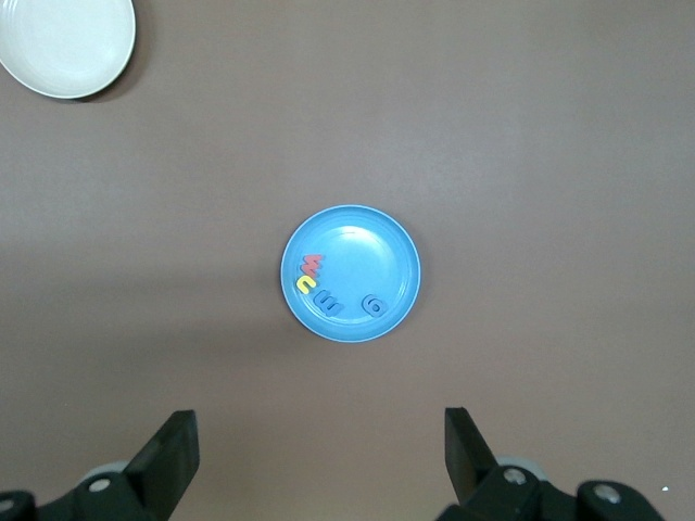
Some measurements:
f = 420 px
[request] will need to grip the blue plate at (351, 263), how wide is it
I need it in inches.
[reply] 7.7 in
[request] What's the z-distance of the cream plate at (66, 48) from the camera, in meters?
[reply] Somewhere near 0.579 m.
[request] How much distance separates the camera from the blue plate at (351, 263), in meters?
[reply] Approximately 0.611 m.
